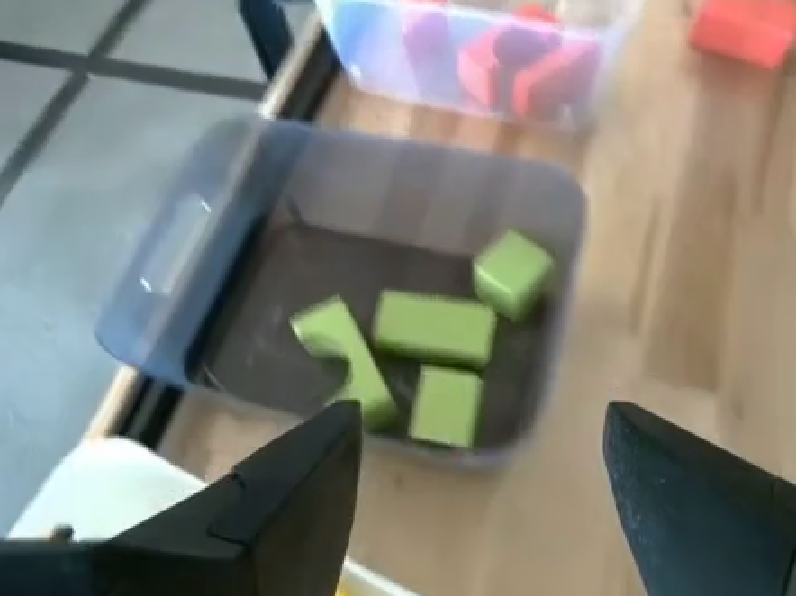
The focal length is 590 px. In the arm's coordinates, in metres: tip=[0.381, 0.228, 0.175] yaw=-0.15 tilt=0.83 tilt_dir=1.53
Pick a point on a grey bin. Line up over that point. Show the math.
Grey bin: at (202, 272)
Where the gripper would land: (510, 552)
Offset right in the image ~ -0.158 m
Offset up in the image ~ 0.138 m
Image right, in the arm's axes = (cos(yaw), sin(yaw)) = (cos(-0.15), sin(-0.15)) = (0.989, -0.149)
Image up, in the arm's axes = (-sin(yaw), cos(yaw)) = (0.149, 0.989)
Move = offset right * image right + offset up * image up = -0.158 * (0.989, -0.149) + 0.138 * (0.149, 0.989) = (-0.136, 0.160) m
Target = tip + move = (0.381, 0.228) + (-0.136, 0.160) = (0.245, 0.388) m
Length of the move = sqrt((-0.136)**2 + 0.160**2) = 0.210 m
Lined up before the move (within 0.02 m)? 0.210 >= 0.02, so no
